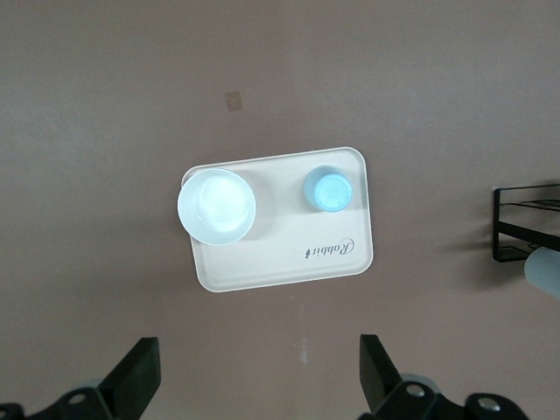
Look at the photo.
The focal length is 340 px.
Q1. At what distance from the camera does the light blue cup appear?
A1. 48.2 centimetres, roughly.

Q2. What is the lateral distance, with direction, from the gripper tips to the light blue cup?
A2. About 7.3 centimetres to the right.

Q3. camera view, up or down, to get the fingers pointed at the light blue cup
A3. Up, toward the light blue cup.

